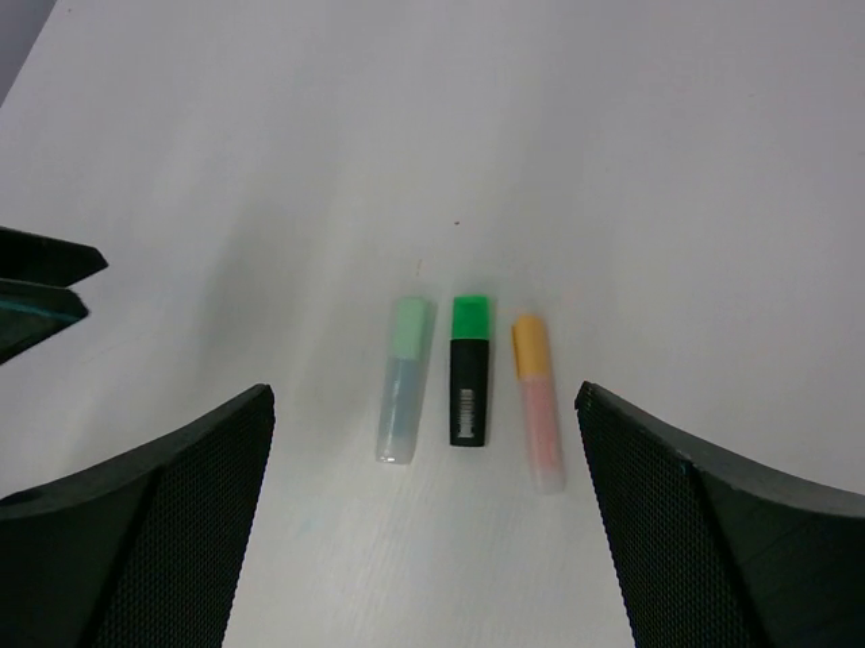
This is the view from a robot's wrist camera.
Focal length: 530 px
Is it untrue that the pink marker near 538,421 is not left of the pale green marker near 402,381? no
In the picture, if the pale green marker near 402,381 slid a little to the right, would the sideways gap between the pale green marker near 402,381 and the pink marker near 538,421 widen? no
